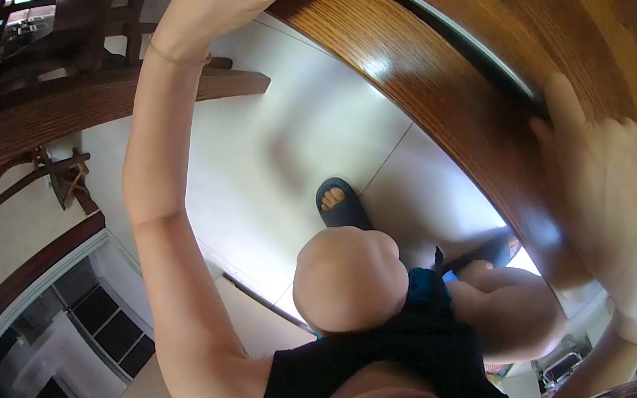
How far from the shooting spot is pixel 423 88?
0.407 feet

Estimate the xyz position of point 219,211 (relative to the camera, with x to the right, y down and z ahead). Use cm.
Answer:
(-33.2, 4.5, 78.4)

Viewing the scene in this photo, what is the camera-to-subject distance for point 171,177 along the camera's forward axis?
201 millimetres

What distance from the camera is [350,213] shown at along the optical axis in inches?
25.90

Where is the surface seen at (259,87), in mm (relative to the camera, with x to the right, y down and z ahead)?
(-153, -285, 578)

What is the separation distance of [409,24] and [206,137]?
694mm

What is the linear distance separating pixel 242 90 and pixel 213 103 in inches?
4.19

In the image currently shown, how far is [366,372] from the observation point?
201 millimetres

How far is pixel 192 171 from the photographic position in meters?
0.742

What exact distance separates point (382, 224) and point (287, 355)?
18.59 inches

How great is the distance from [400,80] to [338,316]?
0.713 ft

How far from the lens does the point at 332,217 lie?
66.5cm

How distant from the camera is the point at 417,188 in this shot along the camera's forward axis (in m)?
0.600

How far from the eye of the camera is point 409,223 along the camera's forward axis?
24.92 inches

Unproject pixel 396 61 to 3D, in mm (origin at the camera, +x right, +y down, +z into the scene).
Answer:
(45, -79, 122)

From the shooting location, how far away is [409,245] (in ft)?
2.130

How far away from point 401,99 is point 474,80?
1.91 inches
